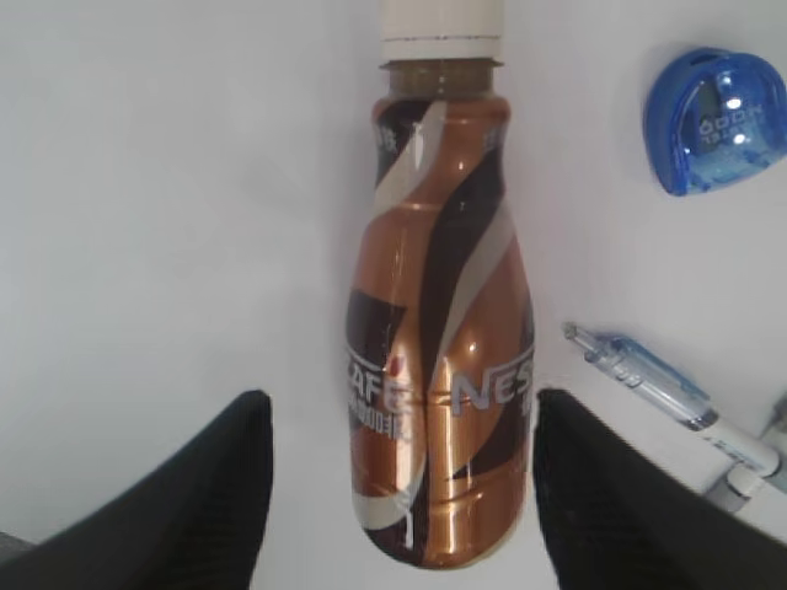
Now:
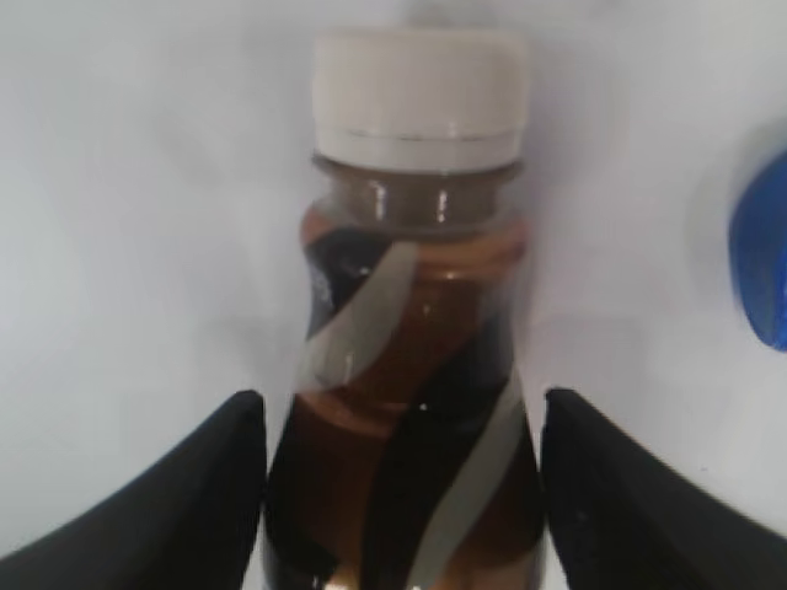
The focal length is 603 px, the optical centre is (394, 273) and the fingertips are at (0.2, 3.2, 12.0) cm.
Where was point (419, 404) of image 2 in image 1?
[451, 205]
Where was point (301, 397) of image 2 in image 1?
[374, 220]
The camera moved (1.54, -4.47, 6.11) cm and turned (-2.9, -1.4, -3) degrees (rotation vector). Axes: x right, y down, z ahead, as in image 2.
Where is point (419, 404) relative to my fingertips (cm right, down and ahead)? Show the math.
Match in image 1: (451, 205)
Lens distortion: small
Corrected for the turn = (451, 205) rotated by (2.9, 1.4, 3) degrees = (471, 177)
Parallax in y = 177 − 404 = -227 px
Pixels from centre = 177 − 273 = -96 px
Depth = (focal length × move down − pixels from centre × move ahead) ÷ parallax = (603 × (-4.47) − (-96) × 6.11) ÷ (-227) = (-2695.41 − (-586.56)) ÷ (-227) = -2108.85 ÷ (-227) = 9.3 cm
Right of the camera = (x − centre x) × depth ÷ focal length = (419 − 394) × 9.3 ÷ 603 = 0.4 cm
Down from the camera = (y − centre y) × depth ÷ focal length = (404 − 273) × 9.3 ÷ 603 = 2.0 cm
Offset = (right, down, depth) − fingertips = (0.4, 2.0, 9.3) − (0.2, 3.2, 12.0) = (0.2, -1.2, -2.7) cm
Would the fingertips close on that exact spot? no
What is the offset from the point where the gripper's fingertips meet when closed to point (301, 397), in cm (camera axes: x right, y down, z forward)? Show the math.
Match in image 1: (374, 220)
Lens distortion: small
Corrected for the turn = (374, 220) rotated by (2.9, 1.4, 3) degrees = (392, 189)
Parallax in y = 189 − 397 = -208 px
Pixels from centre = 189 − 273 = -84 px
Depth = (focal length × move down − pixels from centre × move ahead) ÷ parallax = (603 × (-4.47) − (-84) × 6.11) ÷ (-208) = (-2695.41 − (-513.24)) ÷ (-208) = -2182.17 ÷ (-208) = 10.5 cm
Right of the camera = (x − centre x) × depth ÷ focal length = (301 − 394) × 10.5 ÷ 603 = -1.6 cm
Down from the camera = (y − centre y) × depth ÷ focal length = (397 − 273) × 10.5 ÷ 603 = 2.2 cm
Offset = (right, down, depth) − fingertips = (-1.6, 2.2, 10.5) − (0.2, 3.2, 12.0) = (-1.8, -1.0, -1.5) cm
Would the fingertips close on that exact spot? maybe
